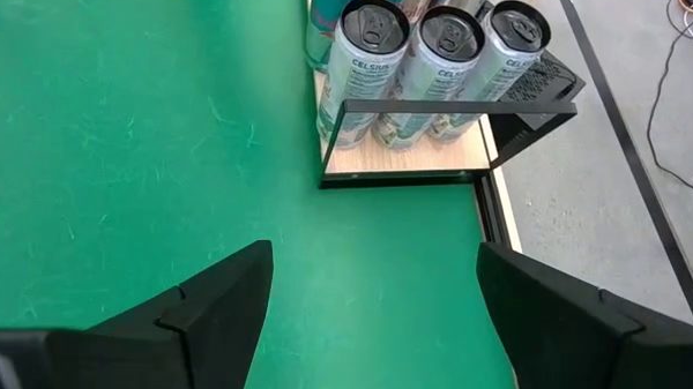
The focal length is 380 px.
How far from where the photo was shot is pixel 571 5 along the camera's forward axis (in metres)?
1.937

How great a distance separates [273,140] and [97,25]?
0.269 metres

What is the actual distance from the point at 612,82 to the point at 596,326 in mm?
2199

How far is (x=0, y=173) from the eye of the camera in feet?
1.260

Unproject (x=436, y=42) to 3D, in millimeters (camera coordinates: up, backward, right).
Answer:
(118, -290, 69)

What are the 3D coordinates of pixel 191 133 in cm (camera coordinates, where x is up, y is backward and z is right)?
(7.2, -43.9, -18.4)

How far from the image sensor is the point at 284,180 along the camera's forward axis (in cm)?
44.0

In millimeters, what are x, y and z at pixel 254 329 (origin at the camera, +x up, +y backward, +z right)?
(-34, -93, -23)

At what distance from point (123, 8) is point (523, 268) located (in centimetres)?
57.7

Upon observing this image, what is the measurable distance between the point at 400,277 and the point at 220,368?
36.9 cm

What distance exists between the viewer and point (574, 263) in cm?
140.7

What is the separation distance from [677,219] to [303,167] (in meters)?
1.818

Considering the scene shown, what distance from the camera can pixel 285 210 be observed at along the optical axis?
42.9cm

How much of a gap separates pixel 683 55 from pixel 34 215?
2.704m

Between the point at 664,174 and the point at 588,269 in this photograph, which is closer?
the point at 588,269

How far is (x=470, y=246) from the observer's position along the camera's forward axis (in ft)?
1.497

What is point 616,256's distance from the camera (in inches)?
57.12

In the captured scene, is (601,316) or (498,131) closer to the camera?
(601,316)

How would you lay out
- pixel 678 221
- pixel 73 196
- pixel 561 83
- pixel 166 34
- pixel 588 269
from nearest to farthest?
pixel 73 196
pixel 166 34
pixel 561 83
pixel 588 269
pixel 678 221

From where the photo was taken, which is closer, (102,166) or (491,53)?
(491,53)

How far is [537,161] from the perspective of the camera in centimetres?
154.8

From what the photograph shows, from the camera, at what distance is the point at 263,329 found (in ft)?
1.248

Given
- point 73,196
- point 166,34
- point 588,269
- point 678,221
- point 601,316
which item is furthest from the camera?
point 678,221
